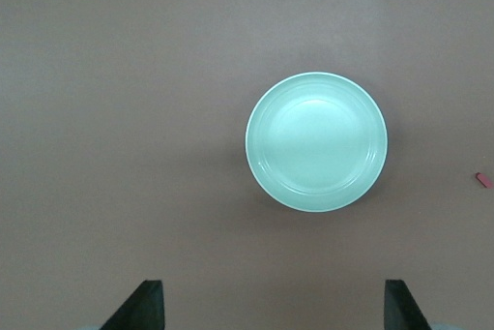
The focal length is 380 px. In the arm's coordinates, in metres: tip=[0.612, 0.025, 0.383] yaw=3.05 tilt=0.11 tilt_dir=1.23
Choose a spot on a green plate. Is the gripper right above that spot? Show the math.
Green plate: at (316, 142)
Going straight down, the gripper lands at: (299, 136)
Gap right in the picture ≈ 0.025 m
Gap up in the picture ≈ -0.009 m
Picture right, in the arm's axes = (cos(yaw), sin(yaw)) = (cos(3.05), sin(3.05)) = (-0.996, 0.091)
Picture up, in the arm's axes = (-sin(yaw), cos(yaw)) = (-0.091, -0.996)
Move = gap right × picture right + gap up × picture up = 0.025 × (-0.996, 0.091) + (-0.009) × (-0.091, -0.996) = (-0.024, 0.011) m
Target = tip + move = (0.612, 0.025) + (-0.024, 0.011) = (0.588, 0.036) m
Length of the move = √((-0.024)² + 0.011²) = 0.026 m
Lined up (within 0.02 m)? 0.026 ≥ 0.02, so no
